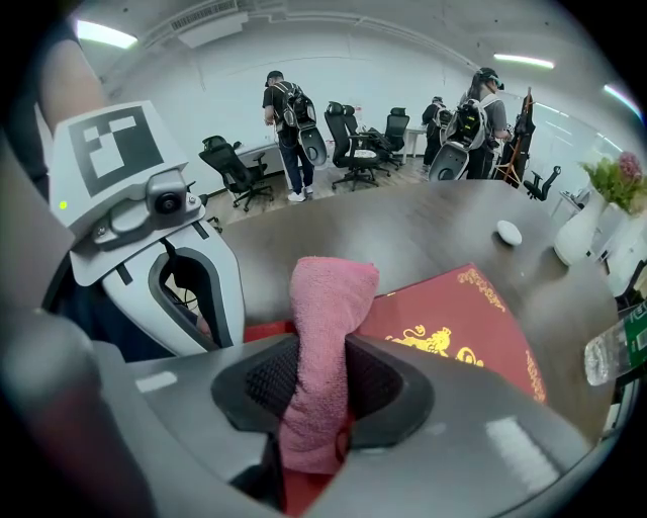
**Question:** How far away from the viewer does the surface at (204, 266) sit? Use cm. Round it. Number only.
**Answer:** 9

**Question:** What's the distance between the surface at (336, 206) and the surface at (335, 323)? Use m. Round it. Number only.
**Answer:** 0.27

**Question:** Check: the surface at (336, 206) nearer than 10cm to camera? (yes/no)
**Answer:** No

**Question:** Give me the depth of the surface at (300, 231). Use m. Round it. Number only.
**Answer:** 0.27

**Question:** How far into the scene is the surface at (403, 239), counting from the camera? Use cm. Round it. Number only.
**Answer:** 23

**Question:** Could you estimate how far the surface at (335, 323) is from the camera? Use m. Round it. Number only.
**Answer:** 0.10

